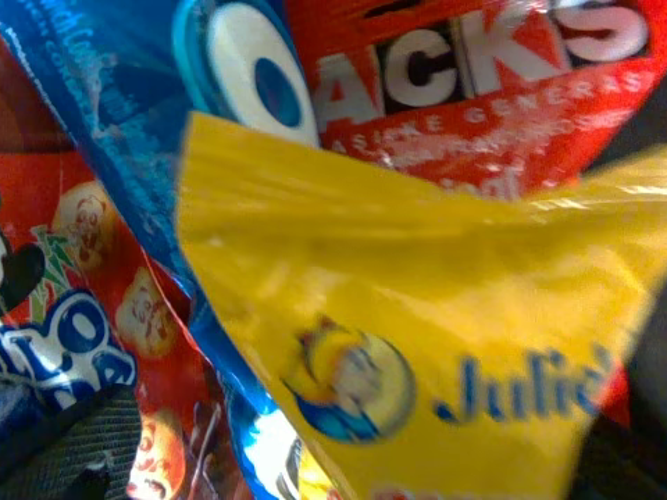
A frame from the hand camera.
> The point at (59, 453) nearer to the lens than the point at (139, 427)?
Yes.
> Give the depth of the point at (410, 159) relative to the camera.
0.093 m.
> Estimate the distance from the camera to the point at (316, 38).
0.100 m.
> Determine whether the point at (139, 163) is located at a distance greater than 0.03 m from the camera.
Yes.
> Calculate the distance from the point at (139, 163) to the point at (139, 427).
0.061 m.
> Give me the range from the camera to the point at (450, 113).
0.092 m.
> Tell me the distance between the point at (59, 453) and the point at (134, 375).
0.029 m.
